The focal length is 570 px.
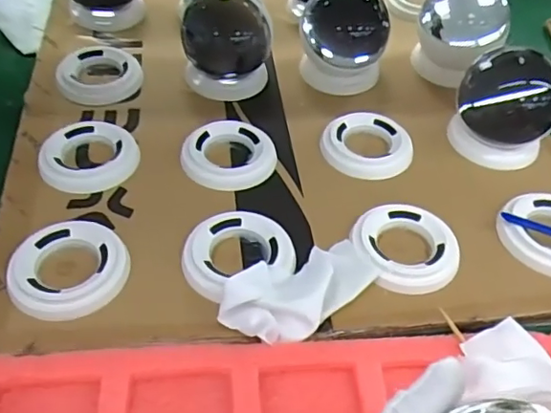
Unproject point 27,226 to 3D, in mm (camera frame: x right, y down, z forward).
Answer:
(-170, 13, 387)

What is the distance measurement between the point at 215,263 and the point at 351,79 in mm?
245

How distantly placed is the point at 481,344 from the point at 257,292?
0.428ft

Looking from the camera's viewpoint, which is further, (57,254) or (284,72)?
(284,72)

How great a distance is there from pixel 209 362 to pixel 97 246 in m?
0.113

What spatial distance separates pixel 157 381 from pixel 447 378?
157 mm

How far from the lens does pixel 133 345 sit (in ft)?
1.067

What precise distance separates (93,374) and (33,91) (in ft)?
0.926

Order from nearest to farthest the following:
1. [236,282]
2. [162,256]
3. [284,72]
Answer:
[236,282]
[162,256]
[284,72]

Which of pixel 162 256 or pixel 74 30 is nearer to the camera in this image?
pixel 162 256

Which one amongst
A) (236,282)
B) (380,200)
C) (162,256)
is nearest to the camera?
(236,282)

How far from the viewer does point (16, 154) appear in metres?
0.434

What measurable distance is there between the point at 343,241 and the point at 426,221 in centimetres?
6.0

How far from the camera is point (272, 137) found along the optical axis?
1.505 ft

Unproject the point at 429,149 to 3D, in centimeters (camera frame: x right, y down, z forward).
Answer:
(12.6, -4.7, 46.5)

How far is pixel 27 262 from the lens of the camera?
352 millimetres

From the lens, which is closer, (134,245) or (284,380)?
(284,380)

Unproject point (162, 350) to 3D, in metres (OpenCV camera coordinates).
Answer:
(-0.065, 0.082, 0.323)

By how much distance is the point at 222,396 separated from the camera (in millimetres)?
304

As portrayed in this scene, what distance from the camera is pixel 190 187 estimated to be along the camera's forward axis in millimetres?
417

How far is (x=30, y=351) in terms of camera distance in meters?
0.321

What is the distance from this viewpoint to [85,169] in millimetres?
416

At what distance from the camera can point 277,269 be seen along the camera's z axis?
0.355 metres
